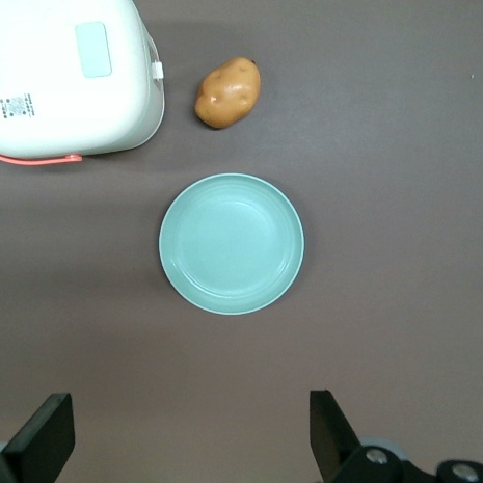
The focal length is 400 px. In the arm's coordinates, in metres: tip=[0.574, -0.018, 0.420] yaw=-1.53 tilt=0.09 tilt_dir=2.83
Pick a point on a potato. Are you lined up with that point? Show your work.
Potato: at (229, 92)
Spot straight below the gripper: (224, 224)
Gap right in the picture ≈ 0.010 m
Gap up in the picture ≈ 0.167 m
Picture right, in the arm's axes = (cos(yaw), sin(yaw)) = (cos(-1.53), sin(-1.53)) = (0.041, -0.999)
Picture up, in the arm's axes = (-sin(yaw), cos(yaw)) = (0.999, 0.041)
Move = gap right × picture right + gap up × picture up = 0.010 × (0.041, -0.999) + 0.167 × (0.999, 0.041) = (0.167, -0.003) m
Goal = tip + move = (0.574, -0.018) + (0.167, -0.003) = (0.741, -0.021) m
Length of the move = √(0.167² + (-0.003)²) = 0.167 m
Lined up (within 0.02 m)? 0.167 ≥ 0.02, so no
